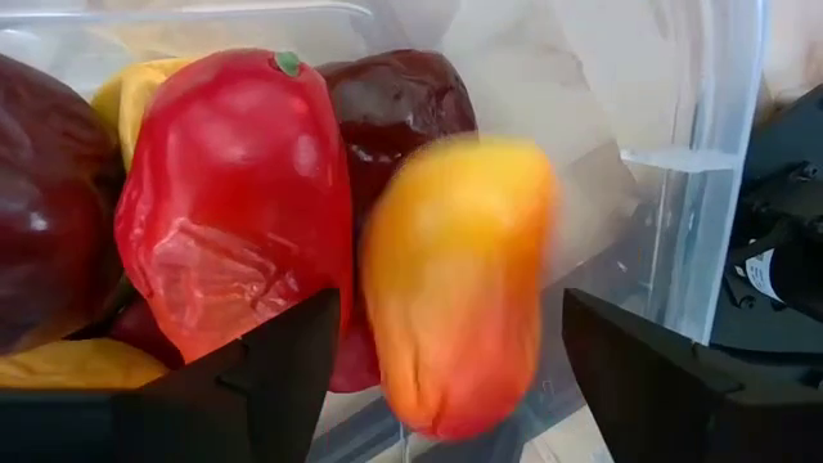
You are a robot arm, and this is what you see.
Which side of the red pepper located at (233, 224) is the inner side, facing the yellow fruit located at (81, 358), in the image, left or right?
Left

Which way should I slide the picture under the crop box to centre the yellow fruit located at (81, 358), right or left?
Right

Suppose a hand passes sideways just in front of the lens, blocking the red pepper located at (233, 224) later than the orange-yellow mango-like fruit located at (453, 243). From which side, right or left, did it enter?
Right

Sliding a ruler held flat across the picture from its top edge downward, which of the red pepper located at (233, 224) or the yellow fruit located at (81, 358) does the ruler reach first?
The red pepper

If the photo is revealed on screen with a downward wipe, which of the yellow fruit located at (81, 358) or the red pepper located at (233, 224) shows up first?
The red pepper

